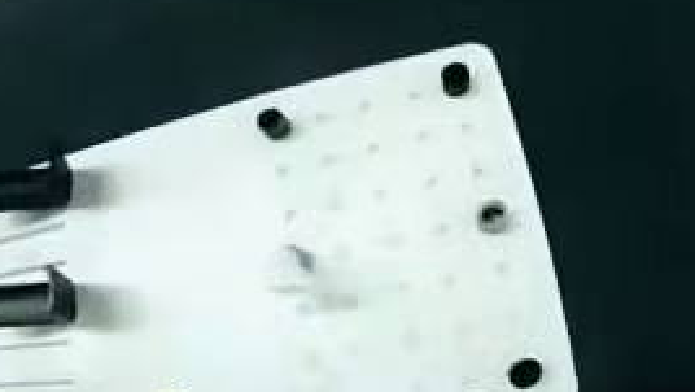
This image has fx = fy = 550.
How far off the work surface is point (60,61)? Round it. Its height is 0 centimetres.
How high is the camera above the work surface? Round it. The camera is at 22 centimetres.
